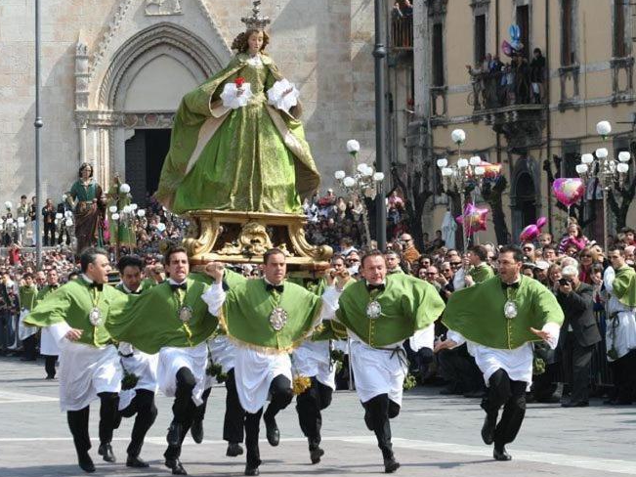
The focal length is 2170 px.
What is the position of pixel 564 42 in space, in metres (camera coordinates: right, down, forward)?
(4.99, -3.97, 44.07)

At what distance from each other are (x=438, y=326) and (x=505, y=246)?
930 centimetres

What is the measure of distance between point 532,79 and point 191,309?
94.4 ft

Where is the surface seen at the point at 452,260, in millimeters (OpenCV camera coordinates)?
(1721, 281, 27750)

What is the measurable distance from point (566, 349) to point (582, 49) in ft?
65.4

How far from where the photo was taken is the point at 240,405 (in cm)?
1710

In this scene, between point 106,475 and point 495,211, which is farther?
point 495,211

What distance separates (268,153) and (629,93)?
18.2 metres

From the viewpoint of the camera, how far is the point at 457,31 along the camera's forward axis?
162ft

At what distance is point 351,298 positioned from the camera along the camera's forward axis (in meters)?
16.8

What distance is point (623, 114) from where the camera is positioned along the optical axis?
137 feet

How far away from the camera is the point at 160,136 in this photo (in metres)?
59.2

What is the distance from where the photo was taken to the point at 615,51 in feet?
138

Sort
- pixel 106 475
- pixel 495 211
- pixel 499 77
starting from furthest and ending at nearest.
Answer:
pixel 499 77
pixel 495 211
pixel 106 475

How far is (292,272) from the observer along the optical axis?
947 inches

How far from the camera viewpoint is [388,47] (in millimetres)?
53663

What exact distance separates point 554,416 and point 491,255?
4.76m

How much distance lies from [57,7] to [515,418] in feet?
140

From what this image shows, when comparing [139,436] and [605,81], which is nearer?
[139,436]

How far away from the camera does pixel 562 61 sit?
145 ft

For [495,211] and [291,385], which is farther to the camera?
[495,211]

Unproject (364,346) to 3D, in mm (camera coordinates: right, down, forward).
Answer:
(362, 833, 16785)

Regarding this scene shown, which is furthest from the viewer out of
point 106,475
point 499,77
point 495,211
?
point 499,77
